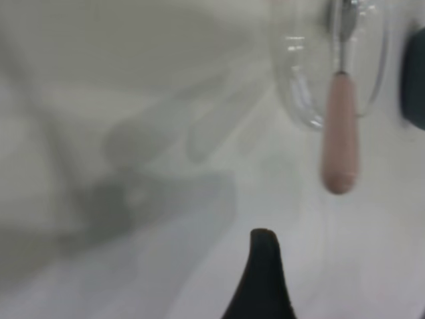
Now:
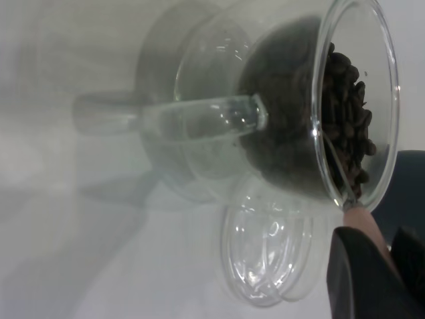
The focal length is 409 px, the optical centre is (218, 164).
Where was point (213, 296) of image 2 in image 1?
[271, 79]
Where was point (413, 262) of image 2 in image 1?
on the gripper
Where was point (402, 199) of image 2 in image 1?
out of view
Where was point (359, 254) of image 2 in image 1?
on the gripper
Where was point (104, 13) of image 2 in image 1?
out of view
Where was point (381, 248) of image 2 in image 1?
on the gripper
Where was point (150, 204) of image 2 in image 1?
out of view
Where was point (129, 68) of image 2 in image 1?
out of view
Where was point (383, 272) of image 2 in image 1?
on the gripper
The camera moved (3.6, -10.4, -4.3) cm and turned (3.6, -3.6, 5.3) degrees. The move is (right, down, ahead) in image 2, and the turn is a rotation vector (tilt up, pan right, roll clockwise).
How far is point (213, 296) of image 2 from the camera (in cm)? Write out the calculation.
In image 1: (271, 79)
Lens distortion: small
With the camera's turn undone = (271, 79) rotated by (-3.6, 3.6, -5.3) degrees = (290, 99)
Shift in y = 99 - 296 = -197 px
Pixels from centre = 99 - 164 = -65 px
Depth = (focal length · move down - pixels from centre · move ahead) / shift = (409 · (-10.4) - (-65) · (-4.3)) / (-197) = (-4253.6 - 279.5) / (-197) = -4533.1 / (-197) = 23.0 cm
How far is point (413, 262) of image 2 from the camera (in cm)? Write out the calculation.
In image 1: it moves with the camera, so can't triangulate
Depth by eye ≈ 10.5 cm
